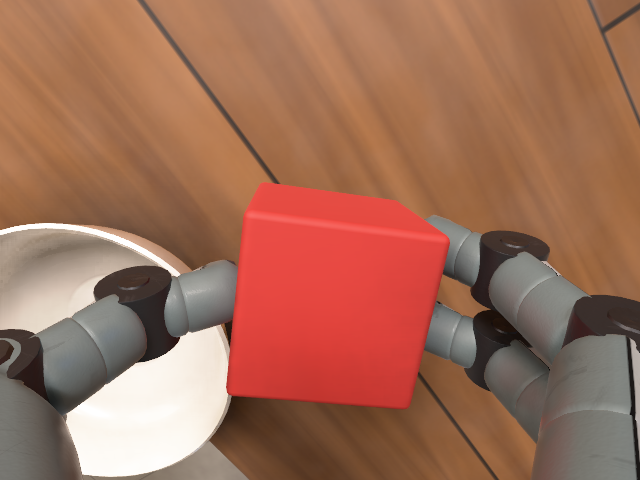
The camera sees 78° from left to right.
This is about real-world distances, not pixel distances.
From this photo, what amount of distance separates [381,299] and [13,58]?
233 millimetres

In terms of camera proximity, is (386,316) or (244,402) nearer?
(386,316)

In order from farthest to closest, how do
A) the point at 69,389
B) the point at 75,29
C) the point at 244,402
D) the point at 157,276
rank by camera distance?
the point at 244,402 → the point at 75,29 → the point at 157,276 → the point at 69,389

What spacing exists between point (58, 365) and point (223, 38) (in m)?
0.177

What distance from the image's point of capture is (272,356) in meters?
0.100

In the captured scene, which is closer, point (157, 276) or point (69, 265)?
point (157, 276)

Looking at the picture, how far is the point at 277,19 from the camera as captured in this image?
198 mm

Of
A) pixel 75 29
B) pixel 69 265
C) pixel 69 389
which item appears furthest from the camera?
pixel 69 265

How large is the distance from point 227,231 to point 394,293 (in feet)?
0.522

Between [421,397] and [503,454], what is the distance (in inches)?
3.28

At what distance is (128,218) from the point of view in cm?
23.5

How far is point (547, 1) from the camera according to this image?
7.64 inches

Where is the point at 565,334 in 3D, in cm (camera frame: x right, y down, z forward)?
(4.6, 1.8, 7.5)

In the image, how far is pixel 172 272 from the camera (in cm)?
19.0

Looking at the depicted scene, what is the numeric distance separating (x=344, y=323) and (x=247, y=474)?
26.9 cm

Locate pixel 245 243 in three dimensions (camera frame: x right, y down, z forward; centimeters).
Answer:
(-1.7, 0.1, 9.1)

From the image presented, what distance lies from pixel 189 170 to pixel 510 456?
0.993 feet

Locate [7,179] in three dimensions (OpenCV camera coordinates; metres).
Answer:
(-0.180, -0.035, 0.228)

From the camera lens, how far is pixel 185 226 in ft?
0.776

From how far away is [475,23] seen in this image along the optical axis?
0.649 feet

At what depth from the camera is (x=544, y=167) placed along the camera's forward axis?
221 millimetres

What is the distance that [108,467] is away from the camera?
0.239 m

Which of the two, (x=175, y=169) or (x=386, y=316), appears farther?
(x=175, y=169)
